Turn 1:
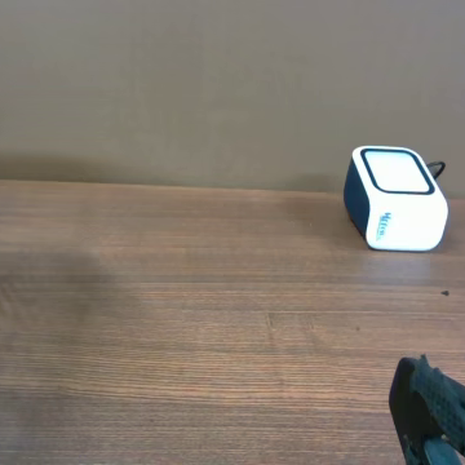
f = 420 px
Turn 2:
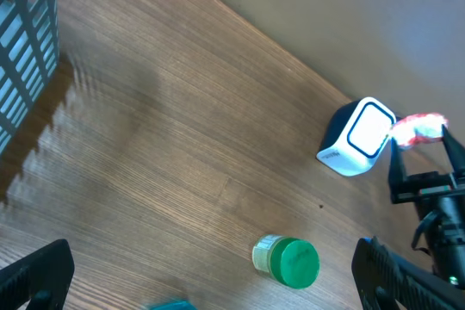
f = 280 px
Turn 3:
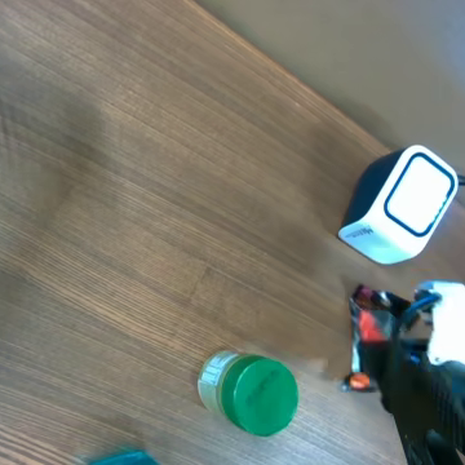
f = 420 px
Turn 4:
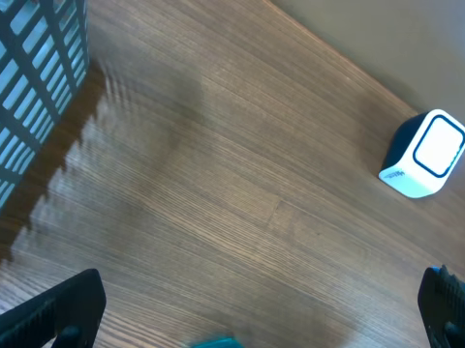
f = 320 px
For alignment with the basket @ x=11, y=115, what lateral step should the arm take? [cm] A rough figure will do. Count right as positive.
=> -19
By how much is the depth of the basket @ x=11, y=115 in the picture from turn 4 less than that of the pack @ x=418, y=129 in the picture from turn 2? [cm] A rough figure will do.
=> 14
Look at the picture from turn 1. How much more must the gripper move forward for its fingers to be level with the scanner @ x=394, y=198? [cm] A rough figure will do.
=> 36
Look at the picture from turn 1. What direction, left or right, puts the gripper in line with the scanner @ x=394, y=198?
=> right
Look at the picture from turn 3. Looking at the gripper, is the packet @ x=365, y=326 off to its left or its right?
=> right
